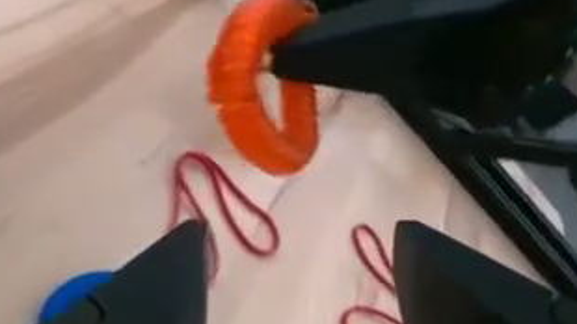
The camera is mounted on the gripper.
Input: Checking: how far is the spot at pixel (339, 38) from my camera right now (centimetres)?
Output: Approx. 14.7 cm
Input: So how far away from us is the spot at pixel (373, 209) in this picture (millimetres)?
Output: Approx. 444 mm
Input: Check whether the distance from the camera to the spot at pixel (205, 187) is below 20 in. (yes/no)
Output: Yes
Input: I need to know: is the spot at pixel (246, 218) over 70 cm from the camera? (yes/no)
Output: No
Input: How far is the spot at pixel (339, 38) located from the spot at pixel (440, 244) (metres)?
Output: Approx. 0.069 m
